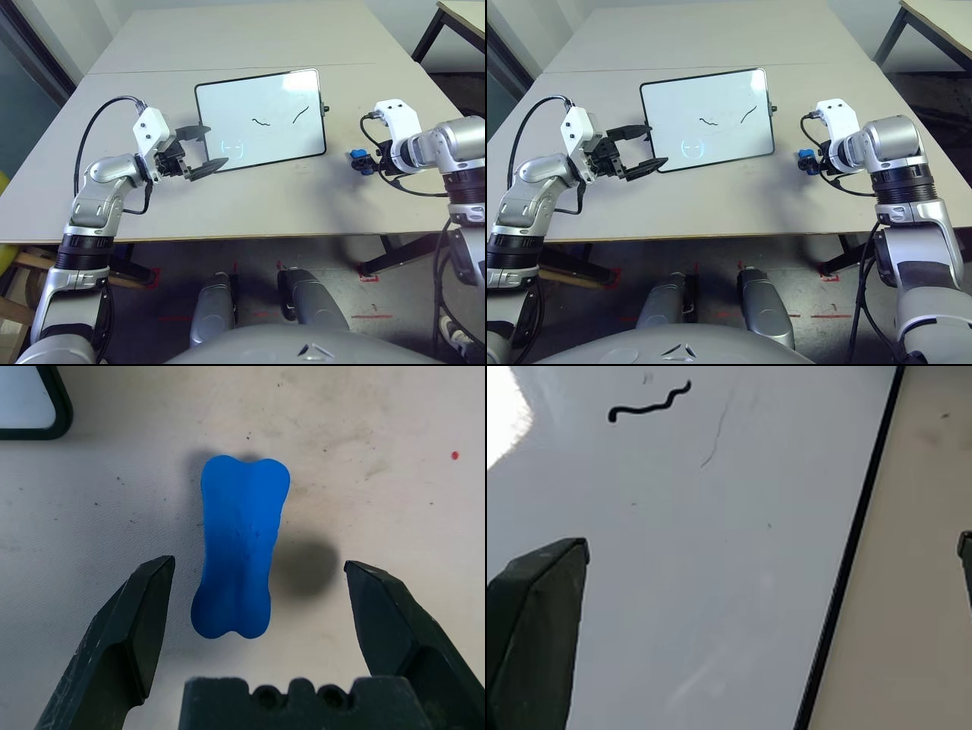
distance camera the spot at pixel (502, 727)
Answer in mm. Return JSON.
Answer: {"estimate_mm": 82}
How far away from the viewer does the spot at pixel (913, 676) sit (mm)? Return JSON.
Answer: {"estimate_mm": 242}
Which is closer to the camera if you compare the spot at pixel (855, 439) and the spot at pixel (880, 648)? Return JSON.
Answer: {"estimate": "spot at pixel (880, 648)"}
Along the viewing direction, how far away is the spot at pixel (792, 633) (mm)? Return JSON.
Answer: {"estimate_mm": 248}
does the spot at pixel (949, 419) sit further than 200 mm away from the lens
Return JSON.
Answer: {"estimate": true}
